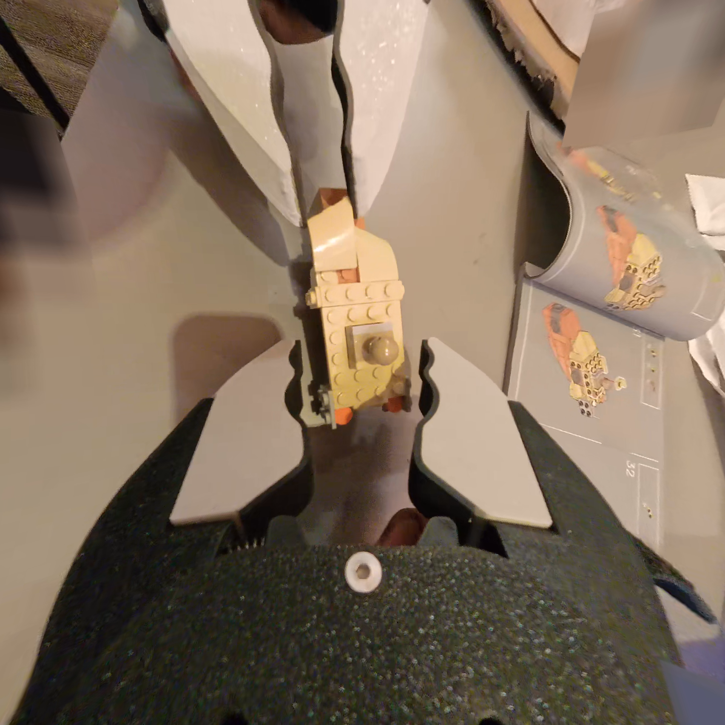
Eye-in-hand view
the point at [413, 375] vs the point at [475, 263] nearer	The point at [413, 375].
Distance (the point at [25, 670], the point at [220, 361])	126mm.
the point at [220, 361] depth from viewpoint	144mm.
